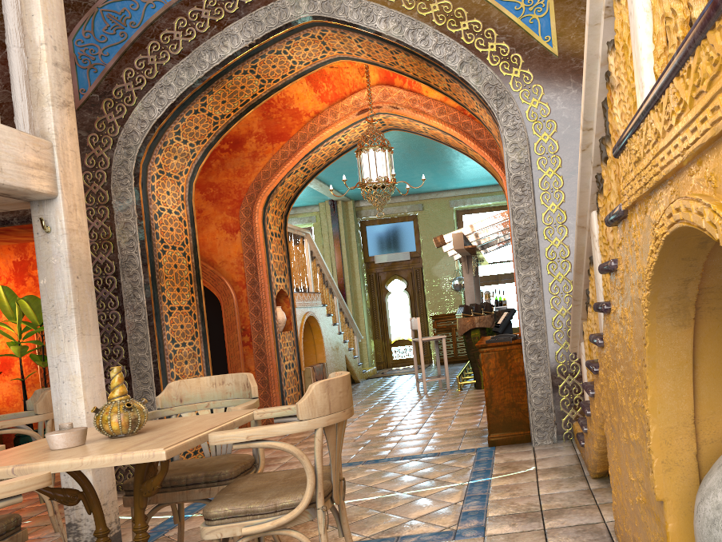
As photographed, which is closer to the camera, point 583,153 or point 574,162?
point 583,153

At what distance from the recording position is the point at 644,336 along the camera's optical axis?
2145 mm

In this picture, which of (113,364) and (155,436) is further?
(113,364)

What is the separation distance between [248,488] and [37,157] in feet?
9.13

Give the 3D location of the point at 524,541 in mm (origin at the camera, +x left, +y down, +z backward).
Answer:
(-973, 1606, -3852)

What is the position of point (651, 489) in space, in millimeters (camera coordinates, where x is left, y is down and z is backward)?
(-1104, 835, -2390)

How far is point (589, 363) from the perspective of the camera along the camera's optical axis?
4.04m

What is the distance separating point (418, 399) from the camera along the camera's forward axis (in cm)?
1106

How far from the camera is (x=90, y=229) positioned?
7481 millimetres

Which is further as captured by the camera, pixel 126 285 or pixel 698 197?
pixel 126 285

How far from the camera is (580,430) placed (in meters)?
5.90

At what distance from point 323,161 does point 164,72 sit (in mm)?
4021

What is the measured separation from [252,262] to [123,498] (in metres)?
6.48

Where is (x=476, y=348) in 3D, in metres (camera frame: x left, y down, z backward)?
(-1.92, 1.30, -11.22)

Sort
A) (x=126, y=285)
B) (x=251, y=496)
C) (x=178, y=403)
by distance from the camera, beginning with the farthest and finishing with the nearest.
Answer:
(x=126, y=285), (x=178, y=403), (x=251, y=496)

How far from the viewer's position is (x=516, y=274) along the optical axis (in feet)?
21.5

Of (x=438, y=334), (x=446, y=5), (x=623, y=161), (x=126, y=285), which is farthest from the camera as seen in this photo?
(x=438, y=334)

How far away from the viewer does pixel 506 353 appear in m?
6.62

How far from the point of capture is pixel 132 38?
745 cm

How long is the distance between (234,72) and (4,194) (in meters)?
3.09

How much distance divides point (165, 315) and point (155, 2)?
120 inches

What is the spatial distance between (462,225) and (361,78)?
8.27 metres

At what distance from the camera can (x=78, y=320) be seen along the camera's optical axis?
5.15 meters
